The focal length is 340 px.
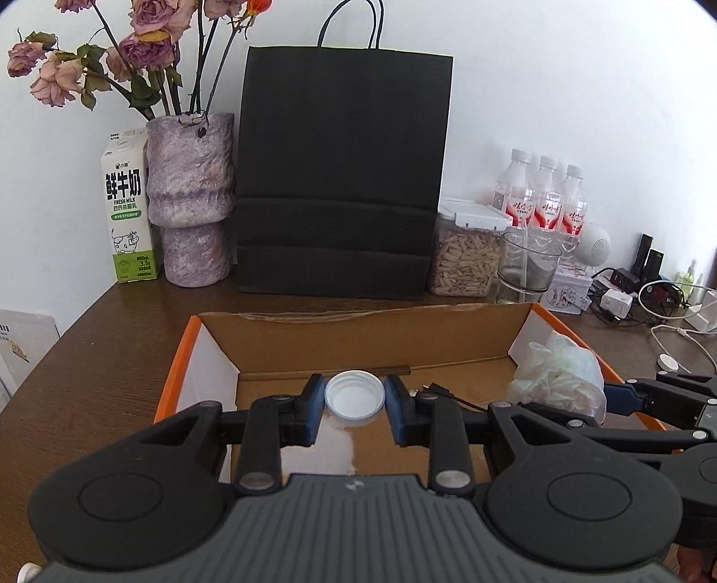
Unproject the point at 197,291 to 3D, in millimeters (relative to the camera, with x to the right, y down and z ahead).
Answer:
(-223, -12, 433)

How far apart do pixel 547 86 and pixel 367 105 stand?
349 millimetres

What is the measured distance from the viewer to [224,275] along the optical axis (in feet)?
1.525

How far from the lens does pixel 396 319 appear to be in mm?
291

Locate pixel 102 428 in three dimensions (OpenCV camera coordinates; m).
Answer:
(-0.215, 0.109, 0.208)

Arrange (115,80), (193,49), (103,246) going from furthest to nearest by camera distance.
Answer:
(103,246) → (193,49) → (115,80)

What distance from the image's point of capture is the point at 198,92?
1.013 feet

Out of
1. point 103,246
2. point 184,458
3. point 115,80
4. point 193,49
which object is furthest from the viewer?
point 103,246

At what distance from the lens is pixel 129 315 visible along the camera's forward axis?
360mm

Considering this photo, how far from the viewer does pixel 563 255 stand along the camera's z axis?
1.673ft

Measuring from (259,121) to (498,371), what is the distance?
393 millimetres

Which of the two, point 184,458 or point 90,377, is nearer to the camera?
point 184,458

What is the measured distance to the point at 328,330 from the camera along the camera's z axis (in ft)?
0.926

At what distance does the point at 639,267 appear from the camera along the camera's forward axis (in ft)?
1.854

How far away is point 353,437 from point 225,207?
0.329 metres

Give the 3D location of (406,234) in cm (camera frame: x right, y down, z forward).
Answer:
(6.3, -8.3, 41.7)

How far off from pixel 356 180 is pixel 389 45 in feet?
0.785

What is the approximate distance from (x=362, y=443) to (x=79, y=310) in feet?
2.343

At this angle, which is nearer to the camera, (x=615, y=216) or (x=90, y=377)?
(x=90, y=377)

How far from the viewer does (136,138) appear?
0.362m

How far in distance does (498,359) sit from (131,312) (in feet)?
1.493

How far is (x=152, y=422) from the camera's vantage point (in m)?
0.227
